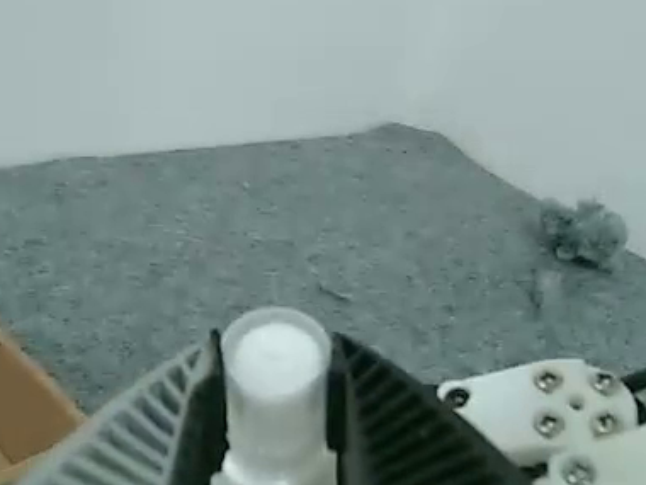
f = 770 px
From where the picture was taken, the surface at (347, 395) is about 4.5 inches away.
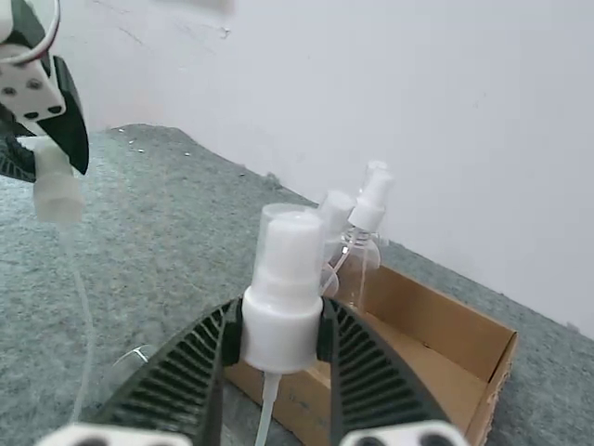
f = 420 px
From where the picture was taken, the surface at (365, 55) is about 23.2 inches away.
